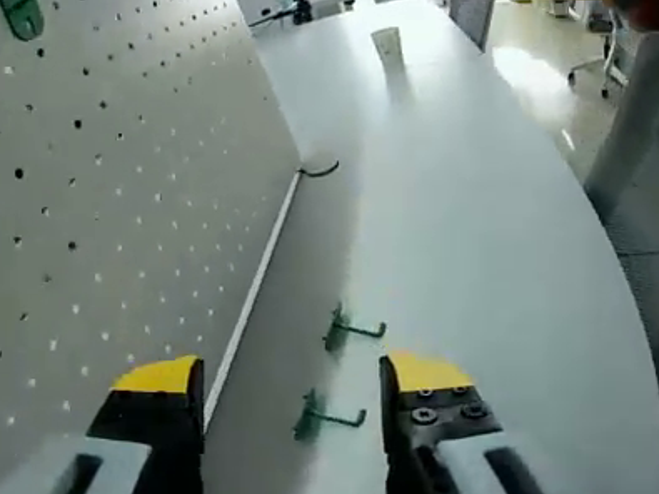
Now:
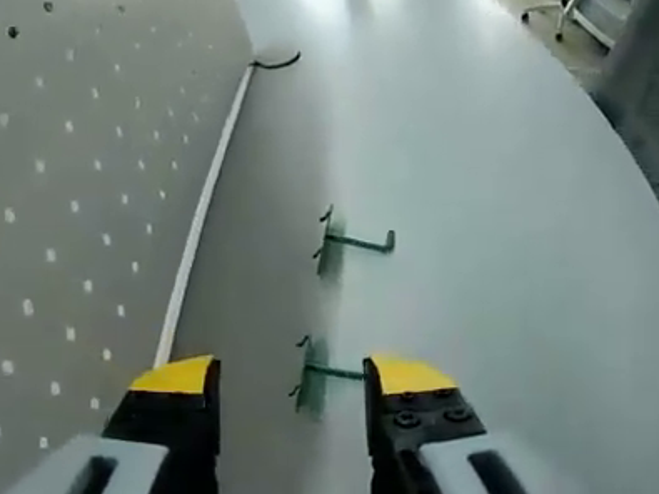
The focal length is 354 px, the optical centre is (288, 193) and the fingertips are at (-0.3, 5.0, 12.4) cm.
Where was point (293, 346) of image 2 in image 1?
[300, 397]
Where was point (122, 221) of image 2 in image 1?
[162, 314]
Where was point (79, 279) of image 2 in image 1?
[125, 353]
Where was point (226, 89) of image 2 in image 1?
[272, 195]
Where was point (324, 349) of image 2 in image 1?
[324, 402]
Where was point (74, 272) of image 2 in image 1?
[122, 348]
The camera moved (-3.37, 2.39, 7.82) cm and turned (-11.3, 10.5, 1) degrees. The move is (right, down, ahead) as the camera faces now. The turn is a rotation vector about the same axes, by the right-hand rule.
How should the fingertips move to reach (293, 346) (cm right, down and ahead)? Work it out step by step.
Same point in image 1: (300, 397)
Lens distortion: too large to triangulate
Estimated depth: about 17.4 cm
Right of the camera: about 0.3 cm
Down from the camera: about 8.1 cm
Offset = (right, down, depth) - fingertips = (0.3, 8.1, 17.4) - (-0.3, 5.0, 12.4) = (0.6, 3.1, 5.0) cm
Between the fingers? no
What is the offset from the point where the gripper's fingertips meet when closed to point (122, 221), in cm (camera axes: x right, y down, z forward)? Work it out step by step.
Same point in image 1: (162, 314)
Lens distortion: too large to triangulate
Estimated depth: about 16.8 cm
Right of the camera: about -8.5 cm
Down from the camera: about 1.4 cm
Offset = (right, down, depth) - fingertips = (-8.5, 1.4, 16.8) - (-0.3, 5.0, 12.4) = (-8.2, -3.6, 4.4) cm
Between the fingers? no
